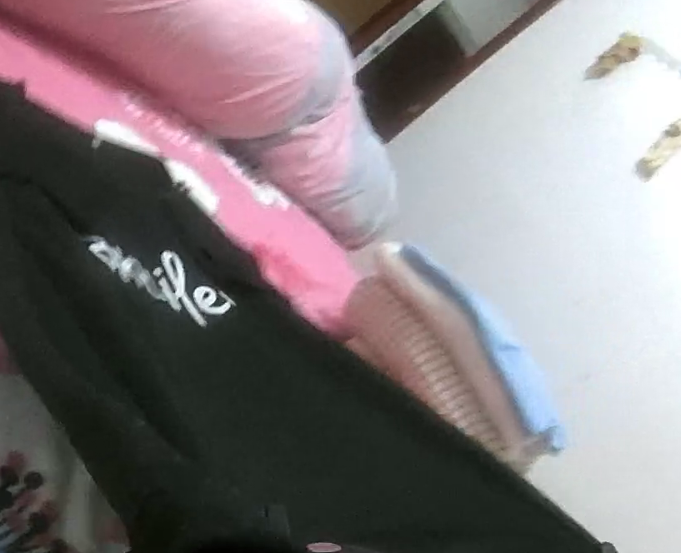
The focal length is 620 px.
- Report the depth value at the point at 320,28. Tell me briefly.
- Maybe 38.8 in.
- Report the depth value at the point at 653,17. Tell me briefly.
- Maybe 78.5 in.
- Report the depth value at the point at 478,346. Tell me briefly.
- Maybe 27.4 in.
- Report the depth value at the point at 461,334. Tell me briefly.
- Maybe 28.0 in.
- Report the depth value at the point at 618,444. Tell me briefly.
- Maybe 58.7 in.
- Report the depth value at the point at 287,147. Tell me briefly.
- Maybe 43.0 in.
- Say the depth of the point at 642,465. Tell me briefly.
- Around 56.4 in.
